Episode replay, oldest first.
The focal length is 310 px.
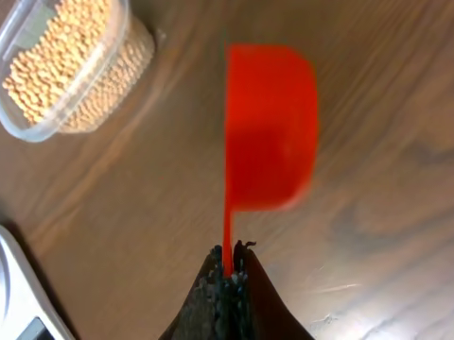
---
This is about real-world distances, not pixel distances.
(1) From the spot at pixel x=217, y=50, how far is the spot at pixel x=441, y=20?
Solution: Around 0.16 meters
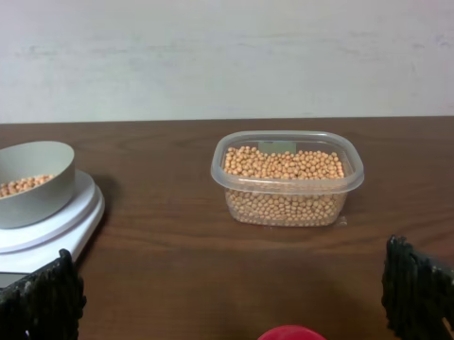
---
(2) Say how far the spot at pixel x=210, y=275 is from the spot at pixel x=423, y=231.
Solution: Around 0.23 meters
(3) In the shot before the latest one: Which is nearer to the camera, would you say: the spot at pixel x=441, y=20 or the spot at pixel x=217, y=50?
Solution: The spot at pixel x=441, y=20
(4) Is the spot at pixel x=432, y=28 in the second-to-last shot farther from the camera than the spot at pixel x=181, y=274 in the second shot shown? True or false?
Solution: False
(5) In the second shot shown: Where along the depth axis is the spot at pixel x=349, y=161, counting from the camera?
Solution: Around 0.34 meters
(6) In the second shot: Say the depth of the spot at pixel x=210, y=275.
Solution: Around 0.30 meters
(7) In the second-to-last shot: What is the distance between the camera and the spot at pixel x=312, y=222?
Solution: Around 0.23 meters
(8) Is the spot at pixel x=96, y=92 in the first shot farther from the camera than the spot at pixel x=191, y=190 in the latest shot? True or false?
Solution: False
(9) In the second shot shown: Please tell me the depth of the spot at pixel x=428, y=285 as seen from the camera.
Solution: Around 0.07 meters
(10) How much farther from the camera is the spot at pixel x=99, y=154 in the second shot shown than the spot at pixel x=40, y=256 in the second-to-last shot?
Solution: 0.17 meters
